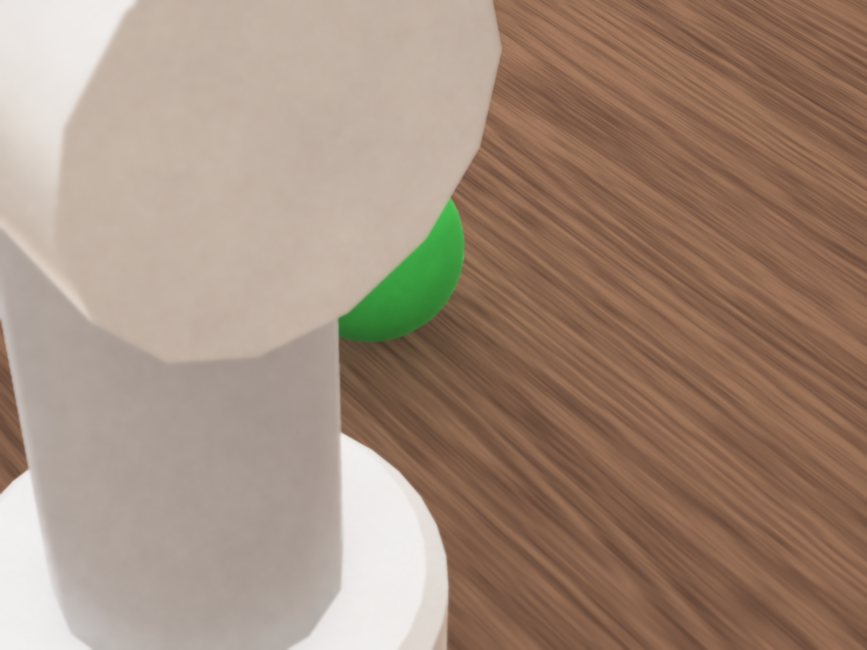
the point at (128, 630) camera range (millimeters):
301
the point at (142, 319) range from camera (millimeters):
232
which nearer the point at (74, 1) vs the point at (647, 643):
point at (74, 1)
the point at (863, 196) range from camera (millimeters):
468
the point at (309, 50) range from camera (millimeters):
225
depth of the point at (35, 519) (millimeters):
334
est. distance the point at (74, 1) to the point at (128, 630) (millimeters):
126
